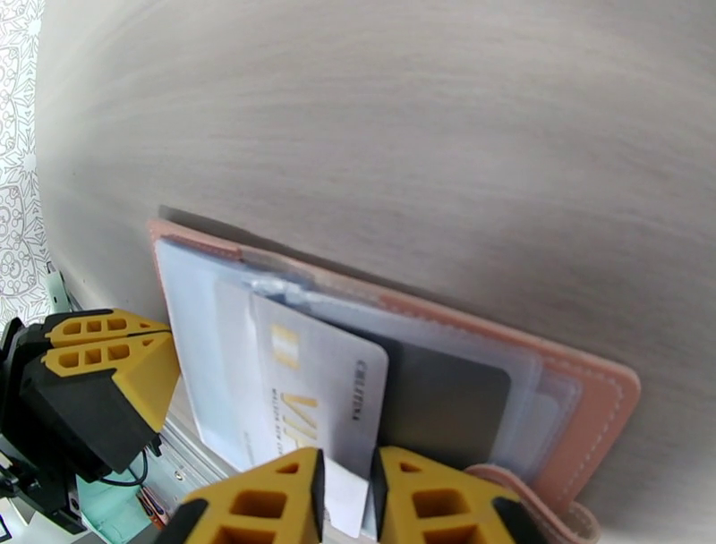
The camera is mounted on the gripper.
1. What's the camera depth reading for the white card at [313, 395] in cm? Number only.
9.4
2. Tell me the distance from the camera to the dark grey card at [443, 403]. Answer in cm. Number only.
7.8
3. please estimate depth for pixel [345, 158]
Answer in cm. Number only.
7.5
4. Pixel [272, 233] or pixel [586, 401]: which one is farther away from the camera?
pixel [272, 233]
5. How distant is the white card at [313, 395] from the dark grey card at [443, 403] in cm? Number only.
3.4
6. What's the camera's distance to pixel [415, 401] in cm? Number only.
8.2
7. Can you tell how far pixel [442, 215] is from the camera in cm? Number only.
6.8
